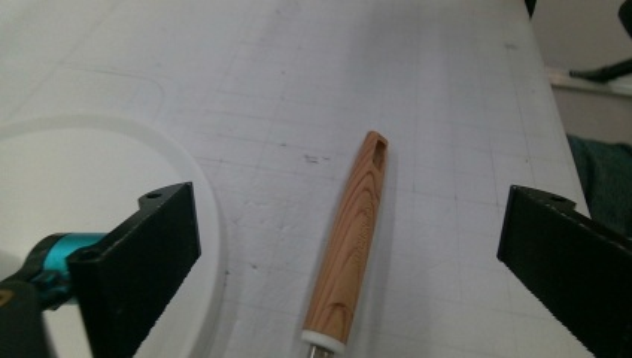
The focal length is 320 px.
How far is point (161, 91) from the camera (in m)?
0.232
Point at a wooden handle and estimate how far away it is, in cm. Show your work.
Pixel: (351, 246)
Endpoints: (328, 240), (369, 251)
Size in the image = √((369 - 328)² + (251 - 240)²) = 42 px
Physical size ≈ 2.0 cm
Depth = focal length × physical size / size in the image = 320 × 2.0 / 42 = 15.2 cm
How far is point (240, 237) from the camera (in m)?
0.173
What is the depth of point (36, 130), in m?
0.199
